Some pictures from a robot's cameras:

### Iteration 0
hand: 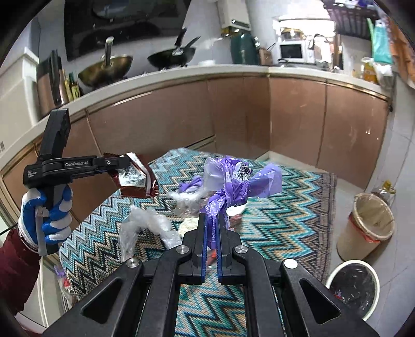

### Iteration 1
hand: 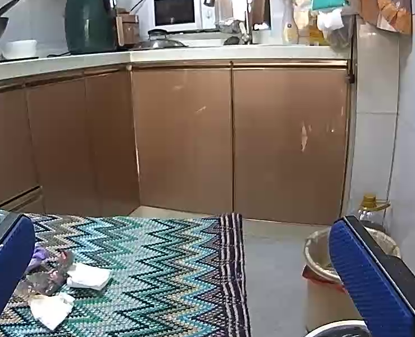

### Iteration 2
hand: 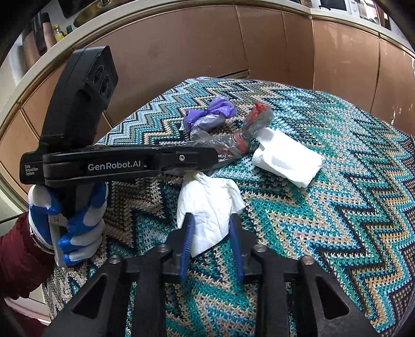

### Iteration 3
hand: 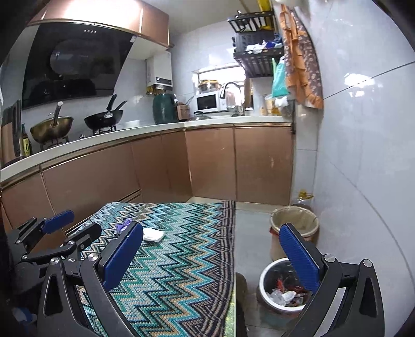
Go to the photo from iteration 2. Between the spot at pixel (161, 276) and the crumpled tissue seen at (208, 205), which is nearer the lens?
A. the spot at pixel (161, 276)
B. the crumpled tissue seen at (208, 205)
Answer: A
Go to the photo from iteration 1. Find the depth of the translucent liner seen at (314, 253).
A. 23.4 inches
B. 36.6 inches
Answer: B
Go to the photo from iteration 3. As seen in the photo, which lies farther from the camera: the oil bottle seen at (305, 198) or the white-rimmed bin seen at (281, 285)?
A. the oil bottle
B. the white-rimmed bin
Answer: A
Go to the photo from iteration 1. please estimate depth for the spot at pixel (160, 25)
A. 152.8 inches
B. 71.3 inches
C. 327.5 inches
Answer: B
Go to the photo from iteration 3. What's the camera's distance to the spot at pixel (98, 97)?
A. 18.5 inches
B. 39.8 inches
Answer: B
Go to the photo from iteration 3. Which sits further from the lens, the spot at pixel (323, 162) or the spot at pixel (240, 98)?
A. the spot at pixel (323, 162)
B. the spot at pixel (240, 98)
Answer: B
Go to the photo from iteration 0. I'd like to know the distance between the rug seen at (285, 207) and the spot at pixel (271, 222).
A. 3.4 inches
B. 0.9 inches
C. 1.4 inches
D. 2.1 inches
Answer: D
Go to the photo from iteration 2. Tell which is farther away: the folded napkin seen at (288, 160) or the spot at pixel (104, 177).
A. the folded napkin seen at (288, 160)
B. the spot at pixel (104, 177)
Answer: A
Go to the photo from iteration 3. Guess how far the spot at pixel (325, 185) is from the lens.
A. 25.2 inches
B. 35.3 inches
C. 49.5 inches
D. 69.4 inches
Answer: A
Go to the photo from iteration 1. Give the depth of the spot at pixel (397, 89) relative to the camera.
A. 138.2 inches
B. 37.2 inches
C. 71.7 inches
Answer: B
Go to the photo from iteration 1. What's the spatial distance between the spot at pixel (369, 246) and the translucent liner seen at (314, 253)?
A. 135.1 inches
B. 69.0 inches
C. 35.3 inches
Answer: C
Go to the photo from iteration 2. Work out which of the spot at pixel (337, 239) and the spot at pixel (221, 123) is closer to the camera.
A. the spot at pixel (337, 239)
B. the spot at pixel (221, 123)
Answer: A
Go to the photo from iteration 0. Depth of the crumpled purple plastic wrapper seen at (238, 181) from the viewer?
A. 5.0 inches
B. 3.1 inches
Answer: A
